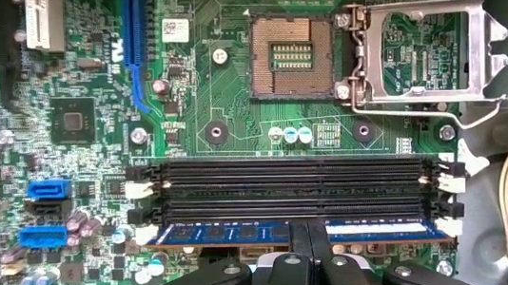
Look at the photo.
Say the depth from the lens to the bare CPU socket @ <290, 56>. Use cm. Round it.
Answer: 19 centimetres
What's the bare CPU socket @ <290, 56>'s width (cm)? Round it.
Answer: 4 centimetres
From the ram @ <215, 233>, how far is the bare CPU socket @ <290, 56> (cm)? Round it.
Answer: 9 centimetres
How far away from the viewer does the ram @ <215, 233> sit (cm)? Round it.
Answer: 18 centimetres
